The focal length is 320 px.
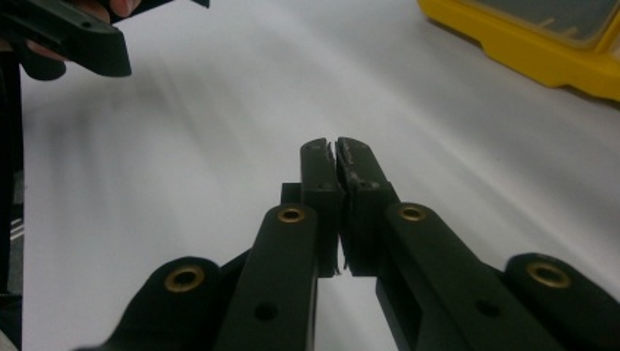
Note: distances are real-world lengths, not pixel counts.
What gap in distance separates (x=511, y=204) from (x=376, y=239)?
0.116 m

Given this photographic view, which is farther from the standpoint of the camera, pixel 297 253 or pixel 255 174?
pixel 255 174

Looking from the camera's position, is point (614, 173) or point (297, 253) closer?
point (297, 253)

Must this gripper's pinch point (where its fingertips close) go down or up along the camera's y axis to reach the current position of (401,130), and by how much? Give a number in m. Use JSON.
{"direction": "up", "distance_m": 0.035}

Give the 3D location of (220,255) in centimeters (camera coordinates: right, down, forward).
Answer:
(-4.8, 4.2, 16.9)

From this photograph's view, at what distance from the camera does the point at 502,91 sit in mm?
207

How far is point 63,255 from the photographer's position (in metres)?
0.186

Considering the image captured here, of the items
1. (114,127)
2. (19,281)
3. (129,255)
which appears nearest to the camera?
(129,255)

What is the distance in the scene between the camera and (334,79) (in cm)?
24.2

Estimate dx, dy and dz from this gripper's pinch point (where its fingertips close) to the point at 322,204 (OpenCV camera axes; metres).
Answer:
(-0.006, 0.001, -0.032)

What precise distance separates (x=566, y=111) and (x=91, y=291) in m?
0.288

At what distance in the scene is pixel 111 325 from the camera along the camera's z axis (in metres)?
0.156

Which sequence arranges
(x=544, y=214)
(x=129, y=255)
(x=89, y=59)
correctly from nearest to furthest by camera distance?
(x=89, y=59)
(x=544, y=214)
(x=129, y=255)

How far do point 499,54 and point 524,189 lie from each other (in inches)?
4.28

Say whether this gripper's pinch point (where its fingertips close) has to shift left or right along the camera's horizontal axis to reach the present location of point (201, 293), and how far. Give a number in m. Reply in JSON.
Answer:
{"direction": "left", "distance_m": 0.027}

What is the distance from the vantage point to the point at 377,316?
0.138 metres

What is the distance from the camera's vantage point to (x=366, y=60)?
9.82 inches

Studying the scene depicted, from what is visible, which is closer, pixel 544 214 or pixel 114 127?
pixel 544 214

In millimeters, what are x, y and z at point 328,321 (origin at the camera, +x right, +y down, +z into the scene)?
(8, 64, 140)

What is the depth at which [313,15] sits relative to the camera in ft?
1.000

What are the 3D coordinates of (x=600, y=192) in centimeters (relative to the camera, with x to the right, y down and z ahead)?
(14.3, 0.8, 15.5)

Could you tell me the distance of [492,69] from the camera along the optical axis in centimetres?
22.1

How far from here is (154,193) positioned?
0.202 m

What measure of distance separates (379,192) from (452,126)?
14.1cm

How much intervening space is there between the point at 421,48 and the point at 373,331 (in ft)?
0.686

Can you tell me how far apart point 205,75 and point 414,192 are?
0.658 feet

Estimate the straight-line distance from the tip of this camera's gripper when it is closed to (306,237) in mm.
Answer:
48
